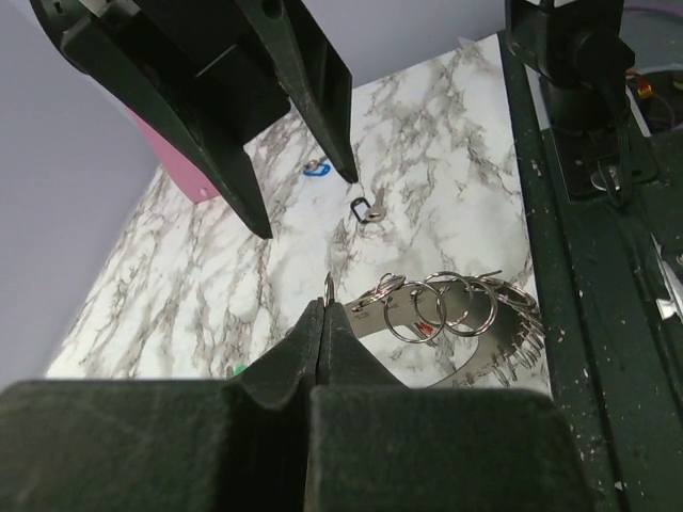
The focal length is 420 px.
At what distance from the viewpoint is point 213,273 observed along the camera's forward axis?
58.0cm

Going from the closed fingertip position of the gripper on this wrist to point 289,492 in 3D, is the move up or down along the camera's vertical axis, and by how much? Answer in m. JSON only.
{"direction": "down", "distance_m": 0.017}

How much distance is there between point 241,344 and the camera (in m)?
0.48

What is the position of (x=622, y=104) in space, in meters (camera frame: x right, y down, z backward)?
(0.251, -0.142, -0.372)

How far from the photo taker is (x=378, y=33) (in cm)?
67.0

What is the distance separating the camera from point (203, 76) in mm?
216

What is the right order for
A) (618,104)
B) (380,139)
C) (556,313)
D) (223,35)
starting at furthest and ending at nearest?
(380,139)
(618,104)
(556,313)
(223,35)

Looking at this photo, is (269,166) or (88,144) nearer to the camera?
(269,166)

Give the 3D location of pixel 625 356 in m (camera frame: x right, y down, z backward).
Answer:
(0.199, 0.068, -0.292)

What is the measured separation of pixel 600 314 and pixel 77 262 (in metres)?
0.79

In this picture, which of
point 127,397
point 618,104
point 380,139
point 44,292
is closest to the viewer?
point 127,397

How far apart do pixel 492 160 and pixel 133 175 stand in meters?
0.73

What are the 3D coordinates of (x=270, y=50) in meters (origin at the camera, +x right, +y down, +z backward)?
(-0.032, -0.092, -0.182)

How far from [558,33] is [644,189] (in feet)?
0.49

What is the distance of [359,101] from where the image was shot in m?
0.67

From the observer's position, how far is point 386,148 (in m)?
0.56

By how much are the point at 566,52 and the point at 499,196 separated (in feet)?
0.46

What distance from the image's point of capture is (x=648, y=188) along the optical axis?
351mm

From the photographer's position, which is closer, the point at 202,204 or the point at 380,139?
the point at 380,139

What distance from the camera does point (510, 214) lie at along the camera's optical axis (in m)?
0.41

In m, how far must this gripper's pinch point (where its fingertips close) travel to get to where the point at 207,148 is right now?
0.11

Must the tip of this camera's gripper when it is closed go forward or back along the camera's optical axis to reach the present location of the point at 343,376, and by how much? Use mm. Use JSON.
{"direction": "back", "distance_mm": 66}

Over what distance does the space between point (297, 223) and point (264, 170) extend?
173 mm

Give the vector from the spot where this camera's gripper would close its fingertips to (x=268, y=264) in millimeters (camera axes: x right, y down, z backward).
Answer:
(-91, -15, -387)

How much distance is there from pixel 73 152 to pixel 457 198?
70.1 centimetres

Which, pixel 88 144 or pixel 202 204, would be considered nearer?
pixel 202 204

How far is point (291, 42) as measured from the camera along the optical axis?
0.592 feet
